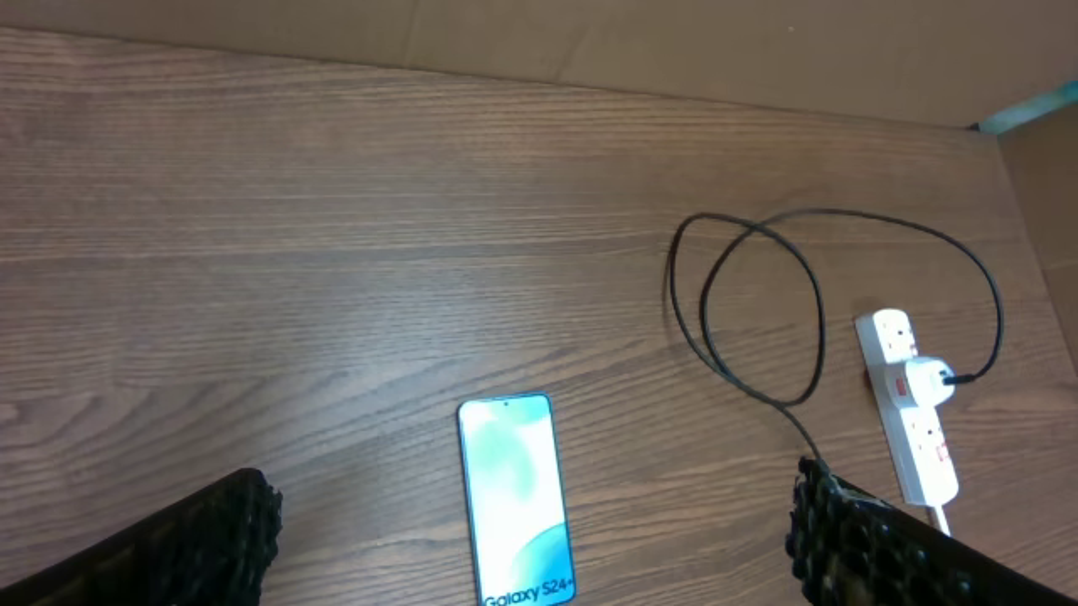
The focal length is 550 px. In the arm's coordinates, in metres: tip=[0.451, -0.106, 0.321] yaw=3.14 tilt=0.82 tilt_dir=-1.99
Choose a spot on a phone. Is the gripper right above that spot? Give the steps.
Phone: pixel (522, 549)
Going straight down, the gripper lands at: (354, 465)
Gap right in the picture: about 0.126 m
Gap up in the picture: about -0.060 m
Picture right, in the arm's axes = (cos(yaw), sin(yaw)) = (cos(3.14), sin(3.14)) = (-1.000, 0.002)
Picture up, in the arm's axes = (-sin(yaw), cos(yaw)) = (-0.002, -1.000)
Move = gap right * picture right + gap up * picture up = 0.126 * (-1.000, 0.002) + (-0.060) * (-0.002, -1.000) = (-0.126, 0.060) m
Goal = tip + move = (0.451, -0.106) + (-0.126, 0.060) = (0.325, -0.046) m
Distance to move = sqrt((-0.126)^2 + 0.060^2) = 0.140 m
Lined up (within 0.02 m)? 0.140 >= 0.02, so no
